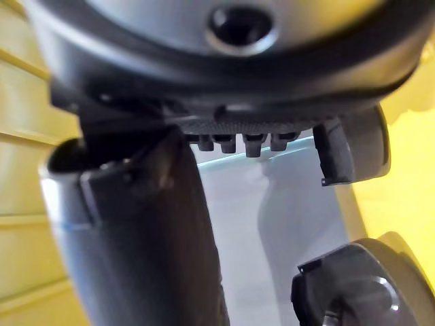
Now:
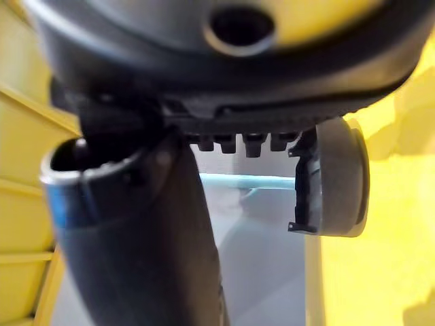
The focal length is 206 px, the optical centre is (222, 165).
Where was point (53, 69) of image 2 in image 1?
on the gripper
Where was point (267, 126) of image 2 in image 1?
on the gripper
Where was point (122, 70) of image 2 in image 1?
on the gripper
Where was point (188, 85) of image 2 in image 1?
on the gripper
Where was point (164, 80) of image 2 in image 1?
on the gripper
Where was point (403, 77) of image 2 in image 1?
on the gripper
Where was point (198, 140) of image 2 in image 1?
on the gripper
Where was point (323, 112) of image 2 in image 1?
on the gripper
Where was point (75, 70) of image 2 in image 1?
on the gripper
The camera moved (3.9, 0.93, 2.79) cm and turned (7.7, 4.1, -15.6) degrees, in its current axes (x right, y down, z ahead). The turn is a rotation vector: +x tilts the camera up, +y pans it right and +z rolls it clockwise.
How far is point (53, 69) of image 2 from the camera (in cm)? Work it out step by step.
In image 1: it moves with the camera, so can't triangulate
Estimated depth ≈ 5.7 cm
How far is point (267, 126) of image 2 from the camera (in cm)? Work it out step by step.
In image 1: it moves with the camera, so can't triangulate
Estimated depth ≈ 7.0 cm
